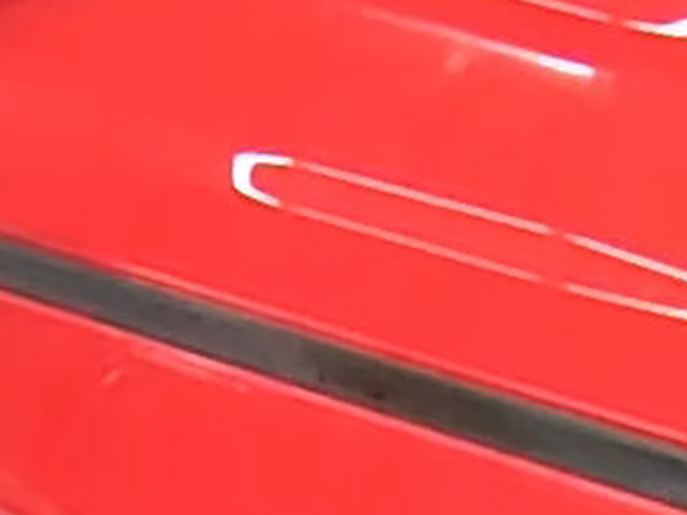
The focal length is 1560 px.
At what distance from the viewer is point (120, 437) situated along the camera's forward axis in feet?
2.179

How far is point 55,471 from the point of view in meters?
0.651

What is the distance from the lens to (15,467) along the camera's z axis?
646 millimetres

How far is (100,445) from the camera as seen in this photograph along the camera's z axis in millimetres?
660

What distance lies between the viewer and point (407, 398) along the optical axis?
1.631 ft

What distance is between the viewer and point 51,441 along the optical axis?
25.69 inches
